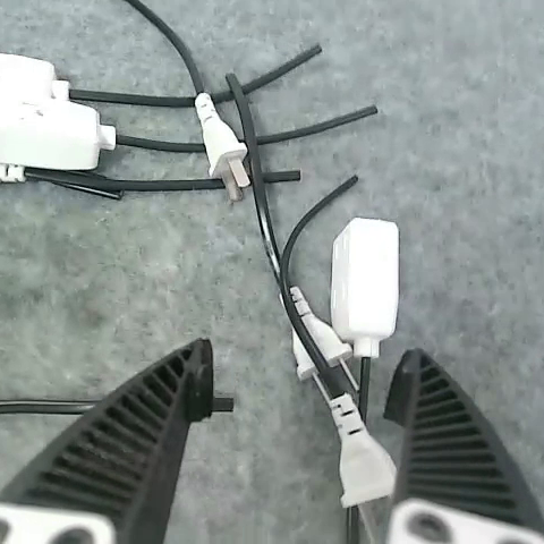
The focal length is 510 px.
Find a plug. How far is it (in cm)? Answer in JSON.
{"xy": [226, 147], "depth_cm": 23.1}
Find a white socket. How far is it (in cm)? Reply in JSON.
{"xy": [365, 278], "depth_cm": 19.8}
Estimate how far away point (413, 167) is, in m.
0.25
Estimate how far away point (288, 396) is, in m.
0.21
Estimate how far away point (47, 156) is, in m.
0.22
